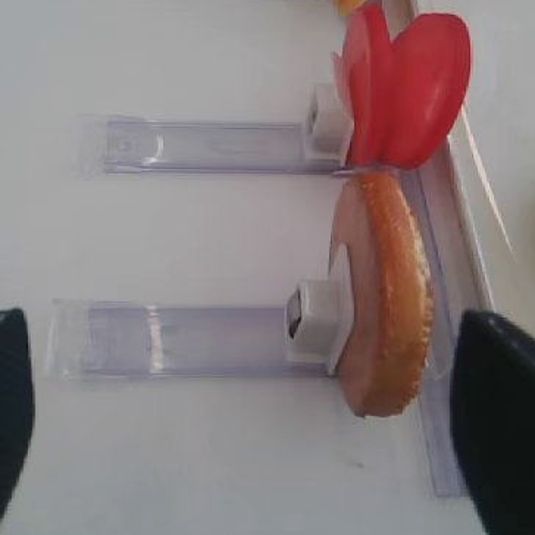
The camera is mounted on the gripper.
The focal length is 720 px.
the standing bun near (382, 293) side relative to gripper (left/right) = right
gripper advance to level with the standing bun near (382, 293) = 11 centimetres
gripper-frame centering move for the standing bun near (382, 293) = right 5 centimetres, down 6 centimetres
